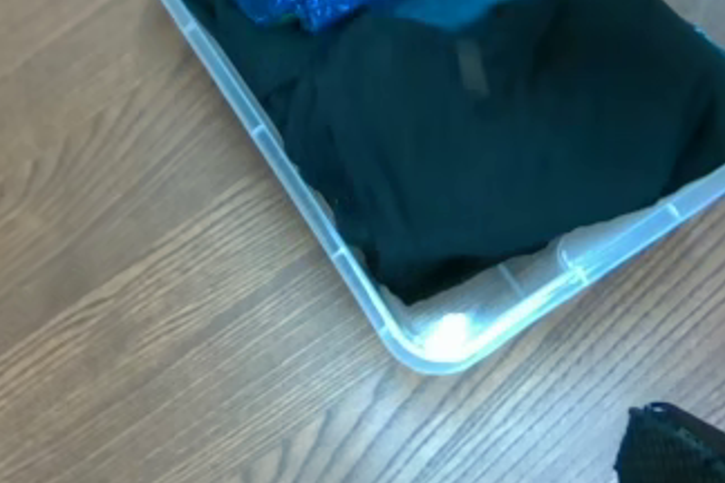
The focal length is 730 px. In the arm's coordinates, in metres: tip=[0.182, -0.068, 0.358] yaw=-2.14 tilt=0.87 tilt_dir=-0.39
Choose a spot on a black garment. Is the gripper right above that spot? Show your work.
Black garment: pixel (484, 135)
Going straight down, the gripper lands at: (410, 464)
Error right in the image ≈ 0.050 m
Error up in the image ≈ 0.147 m
Image right, in the arm's axes = (cos(yaw), sin(yaw)) = (cos(-2.14), sin(-2.14)) = (-0.539, -0.842)
Image up, in the arm's axes = (-sin(yaw), cos(yaw)) = (0.842, -0.539)
Move = error right * image right + error up * image up = 0.050 * (-0.539, -0.842) + 0.147 * (0.842, -0.539) = (0.097, -0.121) m
Target = tip + move = (0.182, -0.068) + (0.097, -0.121) = (0.279, -0.189) m
Length of the move = sqrt(0.097^2 + (-0.121)^2) = 0.155 m
Lined up (within 0.02 m)? 0.155 >= 0.02, so no
